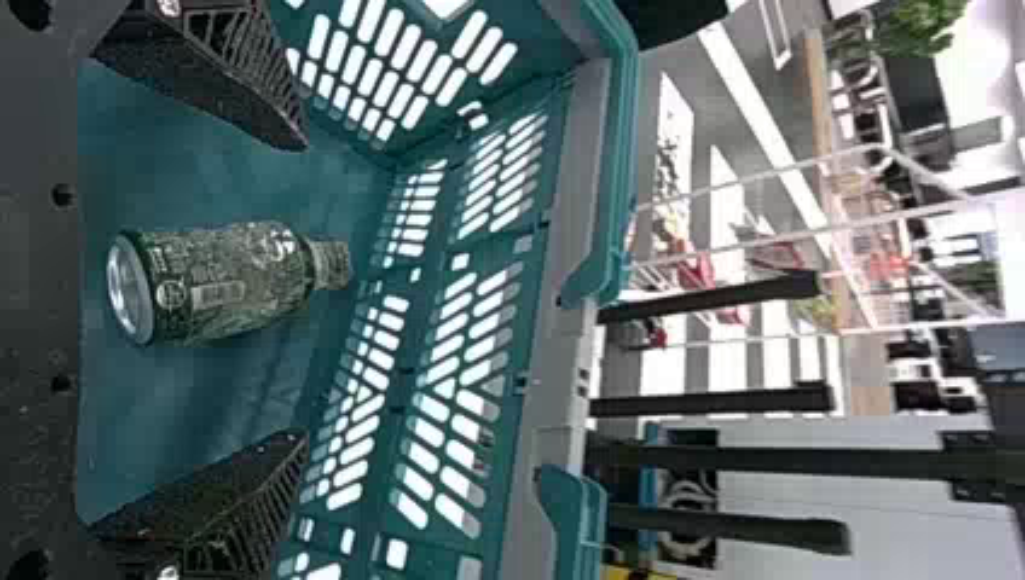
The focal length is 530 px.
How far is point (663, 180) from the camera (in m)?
2.808
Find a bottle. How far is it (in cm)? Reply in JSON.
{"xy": [204, 283], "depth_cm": 28.5}
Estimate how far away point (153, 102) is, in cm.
33.7
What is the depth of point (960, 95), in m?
6.794
